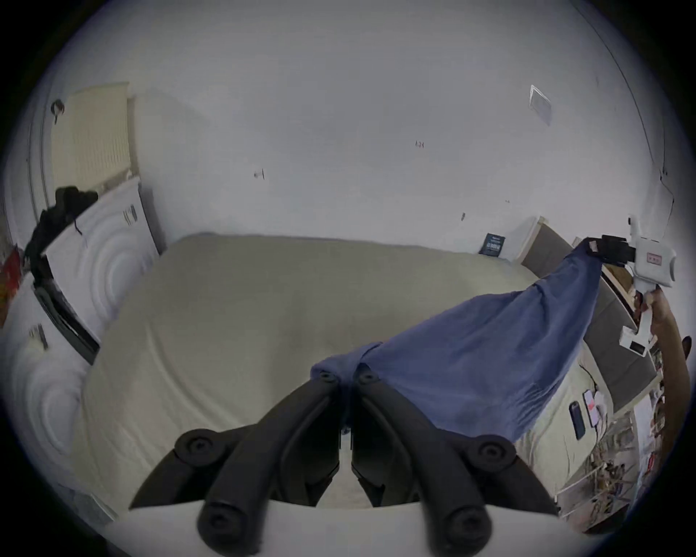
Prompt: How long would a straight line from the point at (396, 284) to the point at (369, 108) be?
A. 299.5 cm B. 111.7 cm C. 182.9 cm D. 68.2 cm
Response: D.

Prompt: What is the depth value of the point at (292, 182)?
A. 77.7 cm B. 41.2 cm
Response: A.

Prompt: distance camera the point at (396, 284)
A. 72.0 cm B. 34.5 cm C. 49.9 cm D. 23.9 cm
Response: A.

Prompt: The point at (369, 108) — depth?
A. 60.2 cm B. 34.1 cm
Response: A.

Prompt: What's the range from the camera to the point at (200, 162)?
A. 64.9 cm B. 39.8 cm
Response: A.

